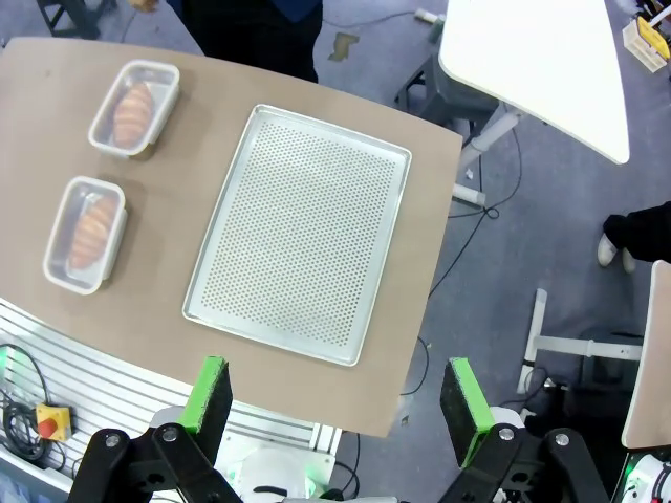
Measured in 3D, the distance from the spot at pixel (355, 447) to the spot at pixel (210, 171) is 131.3 cm.
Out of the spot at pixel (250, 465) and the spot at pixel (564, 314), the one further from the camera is the spot at pixel (564, 314).
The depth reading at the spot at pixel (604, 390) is 141.7 cm.
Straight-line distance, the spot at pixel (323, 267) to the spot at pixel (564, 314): 158.8 cm.
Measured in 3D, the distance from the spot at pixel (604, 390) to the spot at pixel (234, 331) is 173.8 cm.
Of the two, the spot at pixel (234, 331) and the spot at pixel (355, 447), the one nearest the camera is the spot at pixel (234, 331).
